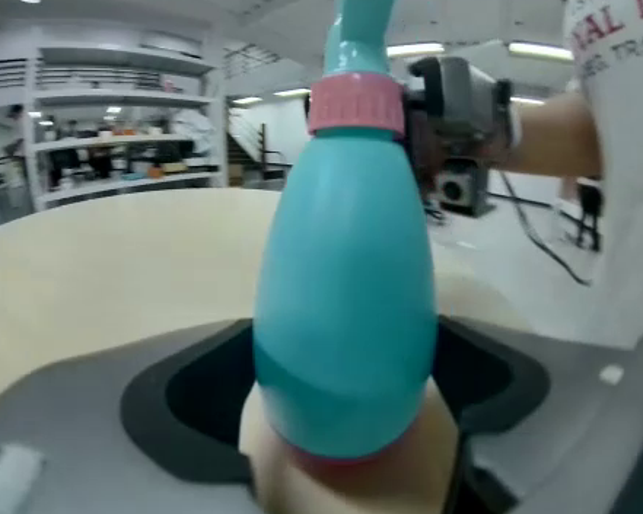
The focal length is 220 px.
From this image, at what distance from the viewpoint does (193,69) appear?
1754 mm

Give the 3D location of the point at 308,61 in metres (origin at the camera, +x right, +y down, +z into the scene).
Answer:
(-0.330, -3.781, 3.255)

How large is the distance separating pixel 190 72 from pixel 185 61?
0.357 metres

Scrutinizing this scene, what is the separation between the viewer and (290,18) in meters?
1.966

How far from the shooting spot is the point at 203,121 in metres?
1.978

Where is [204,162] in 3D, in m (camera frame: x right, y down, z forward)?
(-1.376, -1.045, 2.240)

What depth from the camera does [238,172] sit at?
11.264 feet

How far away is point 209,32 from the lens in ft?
6.063

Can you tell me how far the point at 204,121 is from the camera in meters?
1.987

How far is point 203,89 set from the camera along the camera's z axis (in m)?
2.147

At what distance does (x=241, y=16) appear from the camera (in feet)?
6.118

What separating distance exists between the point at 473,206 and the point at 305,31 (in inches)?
161.01

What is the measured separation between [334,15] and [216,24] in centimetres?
165.0

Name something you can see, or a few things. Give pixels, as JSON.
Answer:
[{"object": "bottle", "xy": [346, 261]}]
